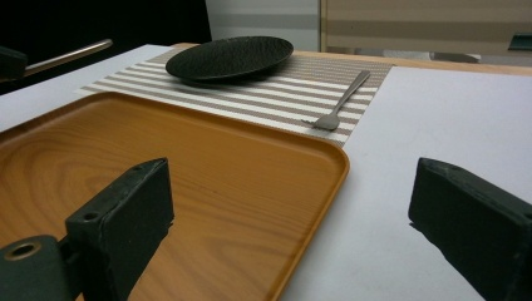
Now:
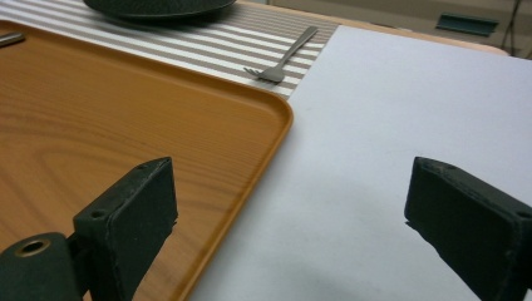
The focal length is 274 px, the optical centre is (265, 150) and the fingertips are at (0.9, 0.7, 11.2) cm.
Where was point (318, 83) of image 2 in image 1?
[373, 127]
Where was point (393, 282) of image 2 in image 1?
out of view
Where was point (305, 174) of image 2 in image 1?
[364, 221]
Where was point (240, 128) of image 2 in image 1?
[299, 176]
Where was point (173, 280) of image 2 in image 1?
out of view
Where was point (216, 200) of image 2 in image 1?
[280, 245]
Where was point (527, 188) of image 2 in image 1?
out of view
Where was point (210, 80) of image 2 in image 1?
[269, 131]
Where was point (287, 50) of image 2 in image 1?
[341, 96]
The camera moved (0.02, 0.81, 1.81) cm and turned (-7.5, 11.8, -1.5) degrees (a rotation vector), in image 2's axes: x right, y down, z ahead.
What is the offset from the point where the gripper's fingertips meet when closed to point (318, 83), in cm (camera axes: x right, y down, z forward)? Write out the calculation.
In image 1: (373, 127)
Lens distortion: small
Corrected for the turn = (373, 127) rotated by (7.5, -11.8, 1.5) degrees = (314, 95)
Parallax in y = 95 - 83 = 12 px
Pixels from centre = 95 - 150 = -55 px
Depth = (focal length * move down - pixels from centre * move ahead) / parallax = (274 * 0.81 - (-55) * 1.81) / 12 = (221.94 - (-99.55)) / 12 = 321.49 / 12 = 26.8 cm
Right of the camera = (x - centre x) * depth / focal length = (318 - 265) * 26.8 / 274 = 5.2 cm
Down from the camera = (y - centre y) * depth / focal length = (83 - 150) * 26.8 / 274 = -6.6 cm
From the fingertips = (right, down, depth) - fingertips = (5.2, -6.6, 26.8) - (0.9, 0.7, 11.2) = (4.3, -7.3, 15.6) cm
Between the fingers? no
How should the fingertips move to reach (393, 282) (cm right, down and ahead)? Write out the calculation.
In image 1: out of view, so can't triangulate
Depth ≈ 12.8 cm
Right of the camera = (x - centre x) * depth / focal length = (393 - 265) * 12.8 / 274 = 6.0 cm
Down from the camera = (y - centre y) * depth / focal length = (282 - 150) * 12.8 / 274 = 6.2 cm
From the fingertips = (right, down, depth) - fingertips = (6.0, 6.2, 12.8) - (0.9, 0.7, 11.2) = (5.1, 5.5, 1.6) cm
Between the fingers? no
